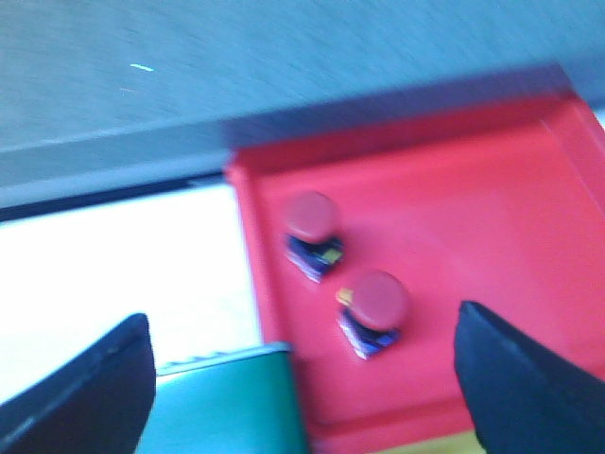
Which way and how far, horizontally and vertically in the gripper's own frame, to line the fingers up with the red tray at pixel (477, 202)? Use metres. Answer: In the gripper's frame, pointing the fingers straight at the red tray at pixel (477, 202) calls for a shift of 0.158 metres to the right and 0.064 metres down.
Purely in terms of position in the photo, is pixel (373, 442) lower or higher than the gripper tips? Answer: In the photo, pixel (373, 442) appears lower than the gripper tips.
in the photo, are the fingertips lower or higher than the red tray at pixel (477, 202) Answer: In the photo, the fingertips appear lower than the red tray at pixel (477, 202).
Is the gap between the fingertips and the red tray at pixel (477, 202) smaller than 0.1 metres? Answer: no
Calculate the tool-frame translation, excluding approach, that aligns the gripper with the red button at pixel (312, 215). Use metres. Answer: Go 0.007 metres to the right and 0.043 metres down.
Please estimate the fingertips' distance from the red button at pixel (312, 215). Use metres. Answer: I estimate 0.213 metres.
